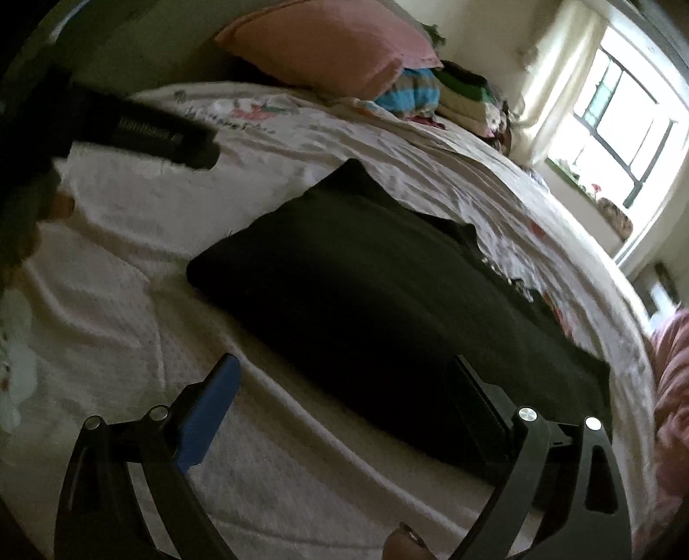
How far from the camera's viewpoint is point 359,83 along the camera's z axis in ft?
1.569

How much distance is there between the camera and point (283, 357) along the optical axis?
0.438ft

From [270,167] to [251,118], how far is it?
0.608ft

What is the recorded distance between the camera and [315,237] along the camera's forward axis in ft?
0.569

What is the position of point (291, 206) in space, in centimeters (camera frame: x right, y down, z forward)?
(-4.2, -5.9, 20.7)

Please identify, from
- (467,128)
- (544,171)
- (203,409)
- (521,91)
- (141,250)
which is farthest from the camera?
(544,171)

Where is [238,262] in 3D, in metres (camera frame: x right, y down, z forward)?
(-0.061, -0.010, 0.146)

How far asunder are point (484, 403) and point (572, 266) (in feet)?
1.825

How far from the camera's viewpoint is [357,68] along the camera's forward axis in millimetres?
458

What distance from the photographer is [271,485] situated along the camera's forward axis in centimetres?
8.8

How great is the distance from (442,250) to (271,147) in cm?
23.7

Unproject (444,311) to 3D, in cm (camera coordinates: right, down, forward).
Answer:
(6.9, 2.1, 17.6)

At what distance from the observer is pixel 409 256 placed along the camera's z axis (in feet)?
0.680

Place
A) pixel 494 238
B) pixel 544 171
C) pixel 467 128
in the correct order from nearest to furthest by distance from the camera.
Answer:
pixel 494 238
pixel 467 128
pixel 544 171

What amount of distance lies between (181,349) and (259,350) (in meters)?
0.042

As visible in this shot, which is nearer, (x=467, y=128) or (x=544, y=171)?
(x=467, y=128)

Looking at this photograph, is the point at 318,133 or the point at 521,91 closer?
the point at 318,133

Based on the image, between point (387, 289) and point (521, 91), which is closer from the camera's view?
point (387, 289)

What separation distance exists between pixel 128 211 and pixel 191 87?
1.238 ft

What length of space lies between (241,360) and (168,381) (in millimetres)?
40

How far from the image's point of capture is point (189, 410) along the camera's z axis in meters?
0.066

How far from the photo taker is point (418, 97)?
2.033 feet

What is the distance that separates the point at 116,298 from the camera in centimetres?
11.3
